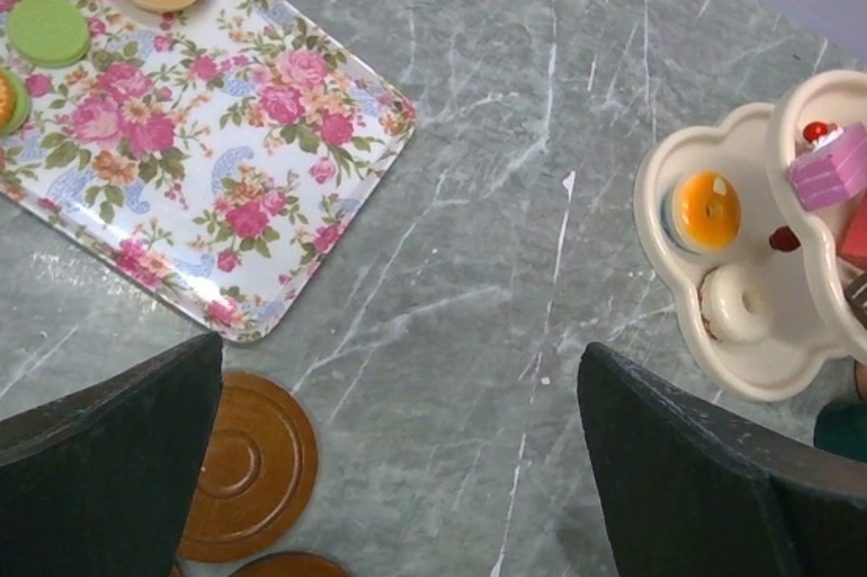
<question>How much further along its pointing direction must the tool tip go to reach the level of the orange doughnut at (701,210)? I need it in cm.</question>
<answer>28.2 centimetres</answer>
<question>Could you work out how far sideways the hand must move to line up with the floral tray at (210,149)? I need it in cm.</question>
<answer>13.6 centimetres to the left</answer>
<question>How far left or right of the fingertips is the orange doughnut at (701,210)? I need it in cm.</question>
<answer>23.0 centimetres to the right</answer>
